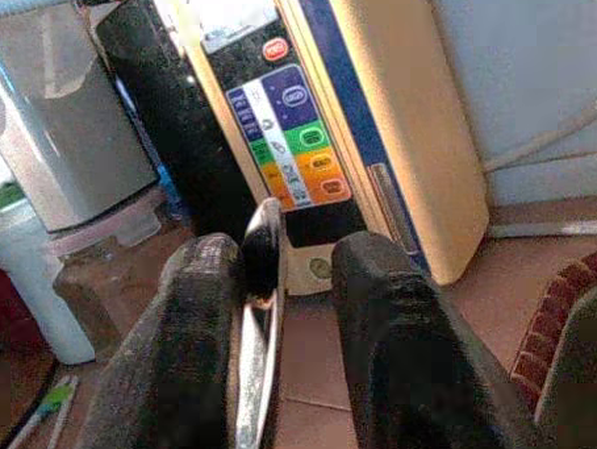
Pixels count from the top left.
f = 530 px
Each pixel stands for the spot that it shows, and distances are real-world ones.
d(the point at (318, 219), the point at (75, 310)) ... 23.3 cm
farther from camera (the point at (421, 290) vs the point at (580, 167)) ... The point at (580, 167)
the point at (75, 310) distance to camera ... 45.1 cm
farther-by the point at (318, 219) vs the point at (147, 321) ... 32.0 cm
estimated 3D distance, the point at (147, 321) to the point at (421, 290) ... 3.7 cm
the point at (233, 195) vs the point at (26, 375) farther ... The point at (26, 375)
